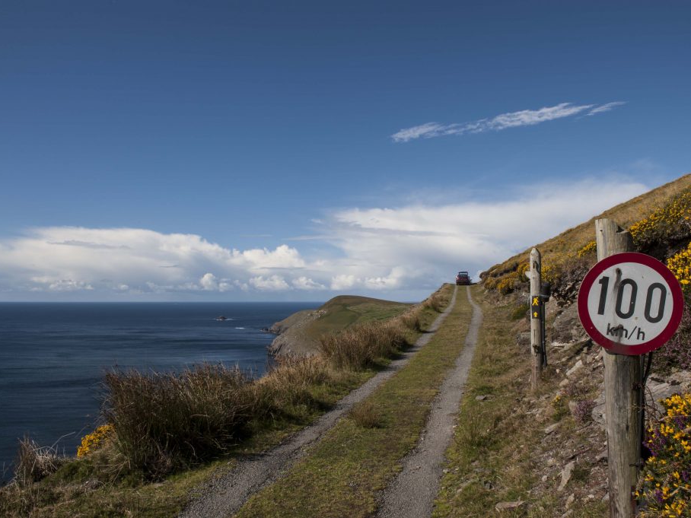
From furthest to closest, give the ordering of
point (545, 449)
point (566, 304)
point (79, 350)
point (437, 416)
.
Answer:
point (79, 350) > point (566, 304) > point (437, 416) > point (545, 449)

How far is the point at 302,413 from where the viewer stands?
32.8 feet

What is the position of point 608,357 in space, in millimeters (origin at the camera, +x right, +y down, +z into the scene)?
(2067, 779, 3436)

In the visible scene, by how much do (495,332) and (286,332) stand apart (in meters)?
40.7

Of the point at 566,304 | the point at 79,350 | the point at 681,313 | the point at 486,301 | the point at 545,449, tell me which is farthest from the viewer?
the point at 79,350

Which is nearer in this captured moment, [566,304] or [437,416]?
[437,416]

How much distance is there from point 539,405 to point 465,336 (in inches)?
511

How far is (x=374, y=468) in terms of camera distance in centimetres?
699

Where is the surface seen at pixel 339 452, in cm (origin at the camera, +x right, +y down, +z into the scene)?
(-10, 336, 775)

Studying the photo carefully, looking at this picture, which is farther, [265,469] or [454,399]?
[454,399]

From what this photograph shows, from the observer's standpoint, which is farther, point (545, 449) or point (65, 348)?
point (65, 348)

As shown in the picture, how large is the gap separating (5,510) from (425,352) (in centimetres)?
1438

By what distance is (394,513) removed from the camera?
562 centimetres

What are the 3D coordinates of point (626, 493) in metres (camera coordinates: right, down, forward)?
(2.26, 1.88, 3.50)

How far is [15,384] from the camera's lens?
147ft

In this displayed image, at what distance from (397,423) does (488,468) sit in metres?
3.17

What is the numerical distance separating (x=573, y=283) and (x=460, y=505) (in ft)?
40.2

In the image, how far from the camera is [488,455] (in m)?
6.85

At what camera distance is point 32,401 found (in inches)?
1472

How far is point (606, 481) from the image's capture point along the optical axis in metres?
4.55

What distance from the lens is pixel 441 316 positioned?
30958mm

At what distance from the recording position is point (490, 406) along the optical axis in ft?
31.4

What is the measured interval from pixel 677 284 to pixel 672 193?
1217 cm
